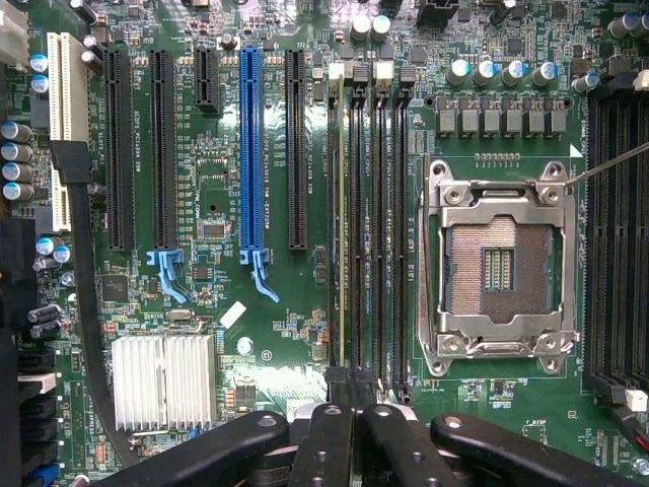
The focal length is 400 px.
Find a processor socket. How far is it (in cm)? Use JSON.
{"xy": [497, 269], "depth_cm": 19.0}
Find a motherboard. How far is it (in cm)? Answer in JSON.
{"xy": [260, 195], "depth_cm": 18.4}
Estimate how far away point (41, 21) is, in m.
0.18
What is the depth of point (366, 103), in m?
0.18
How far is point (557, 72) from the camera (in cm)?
18.2
